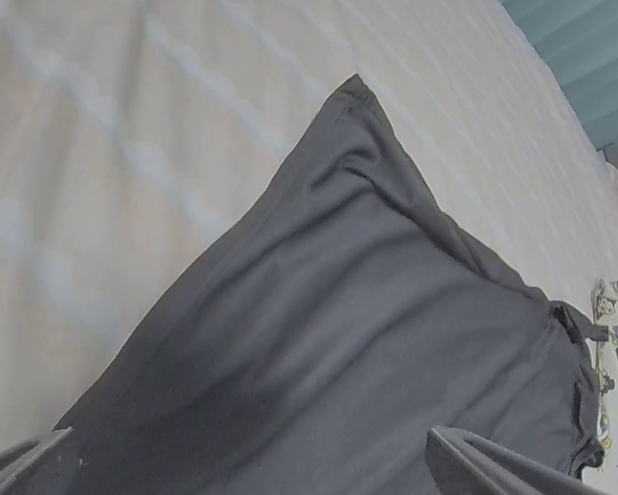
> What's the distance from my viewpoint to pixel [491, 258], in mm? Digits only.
366
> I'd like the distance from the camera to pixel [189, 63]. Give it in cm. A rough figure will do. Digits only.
22
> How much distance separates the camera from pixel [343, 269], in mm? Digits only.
242
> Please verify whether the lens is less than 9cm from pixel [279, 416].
no
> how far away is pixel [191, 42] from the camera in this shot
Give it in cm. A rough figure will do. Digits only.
22
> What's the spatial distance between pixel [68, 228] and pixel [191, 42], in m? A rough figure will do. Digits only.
0.15
